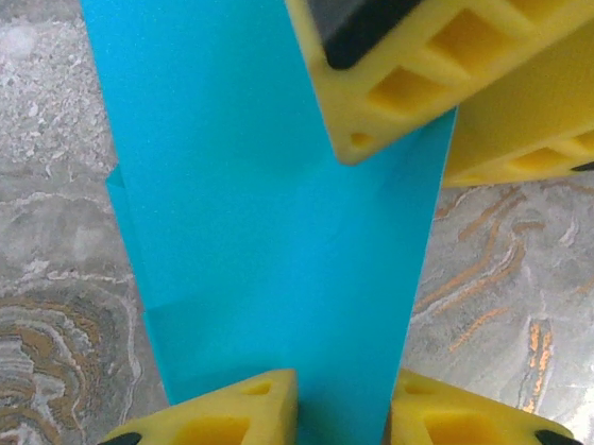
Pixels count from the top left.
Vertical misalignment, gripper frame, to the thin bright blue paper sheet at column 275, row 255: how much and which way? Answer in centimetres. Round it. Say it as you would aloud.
two centimetres up

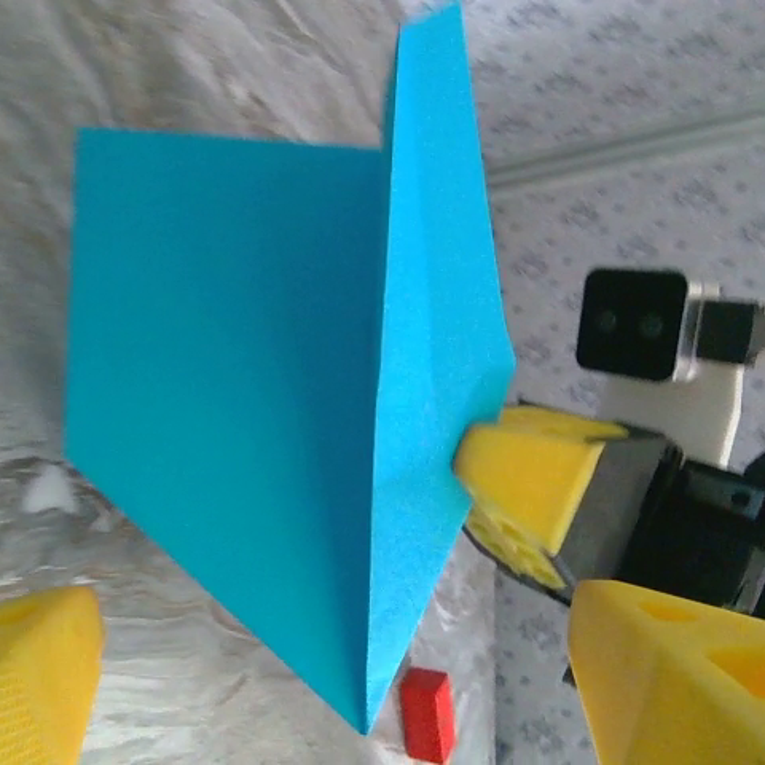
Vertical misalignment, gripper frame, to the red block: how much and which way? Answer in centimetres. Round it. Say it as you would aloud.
thirty-four centimetres down

